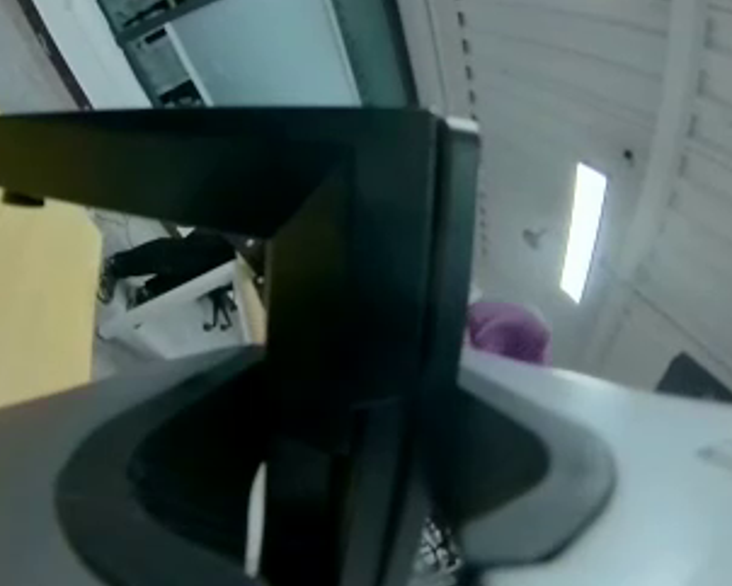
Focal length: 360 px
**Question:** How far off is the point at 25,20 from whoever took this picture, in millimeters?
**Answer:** 1123 millimeters

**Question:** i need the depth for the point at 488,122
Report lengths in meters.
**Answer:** 2.747 meters

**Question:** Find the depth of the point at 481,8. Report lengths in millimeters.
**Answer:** 1944 millimeters

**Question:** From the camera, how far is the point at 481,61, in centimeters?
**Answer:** 232.8 centimeters

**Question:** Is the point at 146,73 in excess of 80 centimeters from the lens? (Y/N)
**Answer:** Y

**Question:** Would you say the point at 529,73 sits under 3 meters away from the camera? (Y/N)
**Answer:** Y

